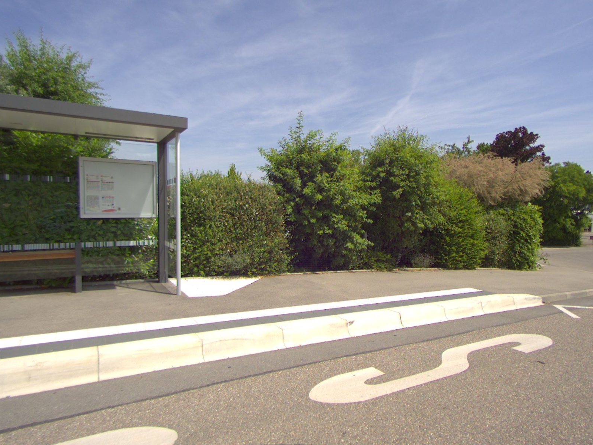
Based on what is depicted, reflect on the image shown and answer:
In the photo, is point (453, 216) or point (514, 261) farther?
point (514, 261)

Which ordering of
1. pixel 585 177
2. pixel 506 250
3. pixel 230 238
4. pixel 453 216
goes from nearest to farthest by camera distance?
1. pixel 230 238
2. pixel 453 216
3. pixel 506 250
4. pixel 585 177

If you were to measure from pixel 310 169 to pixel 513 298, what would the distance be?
486cm

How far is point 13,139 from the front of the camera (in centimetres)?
613

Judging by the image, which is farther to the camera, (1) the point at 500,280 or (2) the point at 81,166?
(1) the point at 500,280

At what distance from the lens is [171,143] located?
5.56m

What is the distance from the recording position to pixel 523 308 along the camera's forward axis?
6604 millimetres

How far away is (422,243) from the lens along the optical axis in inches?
457

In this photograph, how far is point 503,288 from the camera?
7655 mm

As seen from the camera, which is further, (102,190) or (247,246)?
(247,246)

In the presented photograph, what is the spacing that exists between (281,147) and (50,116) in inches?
205

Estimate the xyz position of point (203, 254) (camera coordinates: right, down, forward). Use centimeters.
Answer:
(-194, 64, 754)

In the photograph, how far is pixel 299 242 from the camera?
9.10 m

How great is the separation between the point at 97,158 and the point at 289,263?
16.0ft

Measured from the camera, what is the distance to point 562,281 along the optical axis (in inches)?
369

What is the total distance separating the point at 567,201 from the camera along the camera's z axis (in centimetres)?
3907

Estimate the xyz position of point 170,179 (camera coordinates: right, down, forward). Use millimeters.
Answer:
(-1970, -650, 5684)

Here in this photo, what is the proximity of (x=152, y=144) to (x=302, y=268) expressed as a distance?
4379 mm

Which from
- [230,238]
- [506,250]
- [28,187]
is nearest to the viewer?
[28,187]

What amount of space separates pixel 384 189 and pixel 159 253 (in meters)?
5.93

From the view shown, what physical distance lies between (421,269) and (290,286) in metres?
4.87

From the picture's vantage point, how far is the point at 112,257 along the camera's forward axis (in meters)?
6.40

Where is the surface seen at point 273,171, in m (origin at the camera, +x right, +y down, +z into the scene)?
(-0.56, -1.15, 8.63)
